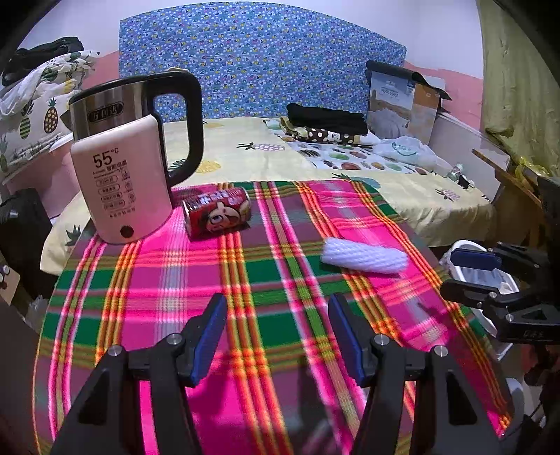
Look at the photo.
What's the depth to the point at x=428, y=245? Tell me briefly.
68.4 cm from the camera.
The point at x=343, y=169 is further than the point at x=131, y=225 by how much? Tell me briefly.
47.2 cm farther.
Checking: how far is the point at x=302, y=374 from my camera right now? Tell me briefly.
Maybe 15.9 cm.
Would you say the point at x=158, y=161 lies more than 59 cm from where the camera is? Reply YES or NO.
NO
